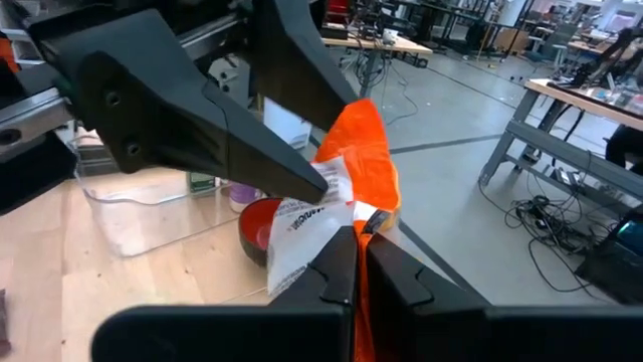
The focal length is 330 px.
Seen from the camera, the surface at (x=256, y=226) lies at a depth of 460 mm.
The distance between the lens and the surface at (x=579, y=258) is 1985 mm.
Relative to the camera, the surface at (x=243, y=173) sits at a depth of 114 mm.
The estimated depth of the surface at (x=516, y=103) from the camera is 4617 mm.
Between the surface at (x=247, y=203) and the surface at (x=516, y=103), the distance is 5147 mm.
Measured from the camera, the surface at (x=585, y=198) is 2109 mm away.
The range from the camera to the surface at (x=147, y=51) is 94 mm.
